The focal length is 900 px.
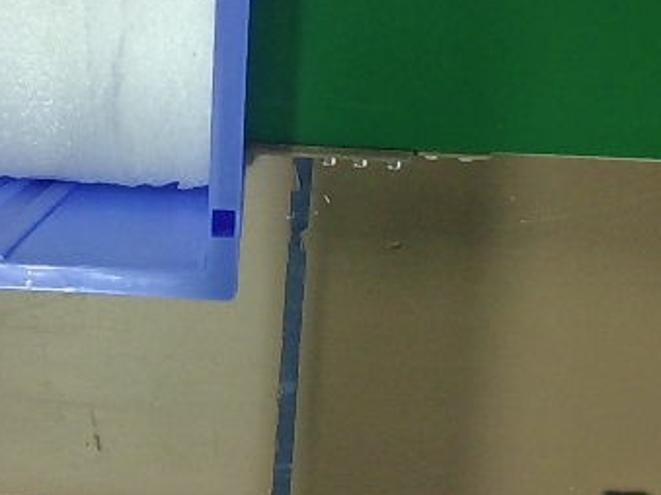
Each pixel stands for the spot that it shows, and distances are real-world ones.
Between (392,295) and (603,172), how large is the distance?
0.123 meters

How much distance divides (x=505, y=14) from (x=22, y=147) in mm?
226

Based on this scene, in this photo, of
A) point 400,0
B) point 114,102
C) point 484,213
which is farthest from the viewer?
point 484,213

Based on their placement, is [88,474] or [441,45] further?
[88,474]

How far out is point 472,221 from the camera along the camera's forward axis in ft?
1.557

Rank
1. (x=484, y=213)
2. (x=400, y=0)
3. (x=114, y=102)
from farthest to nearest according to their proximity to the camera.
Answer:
(x=484, y=213)
(x=114, y=102)
(x=400, y=0)

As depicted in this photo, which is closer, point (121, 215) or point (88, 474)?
point (121, 215)

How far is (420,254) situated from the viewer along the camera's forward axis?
1.566ft

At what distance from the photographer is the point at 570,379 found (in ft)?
1.649

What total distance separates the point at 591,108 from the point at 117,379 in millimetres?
276

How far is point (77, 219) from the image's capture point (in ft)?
1.250

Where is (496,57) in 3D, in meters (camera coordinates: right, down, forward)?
(0.069, -0.079, 0.381)

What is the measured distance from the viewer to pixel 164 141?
419mm

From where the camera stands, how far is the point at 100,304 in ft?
1.550

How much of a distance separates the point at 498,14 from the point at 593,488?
280 millimetres

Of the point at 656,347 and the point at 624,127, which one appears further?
the point at 656,347

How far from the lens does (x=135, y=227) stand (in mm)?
377

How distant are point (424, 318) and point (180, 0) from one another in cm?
20.8

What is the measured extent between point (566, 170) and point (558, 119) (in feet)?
0.286

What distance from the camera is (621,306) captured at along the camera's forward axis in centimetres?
49.3

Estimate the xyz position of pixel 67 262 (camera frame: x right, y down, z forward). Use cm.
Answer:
(-9.7, 0.6, 32.8)

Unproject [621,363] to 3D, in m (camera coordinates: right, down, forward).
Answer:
(0.153, 0.061, 0.502)

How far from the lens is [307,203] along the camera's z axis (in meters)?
0.466
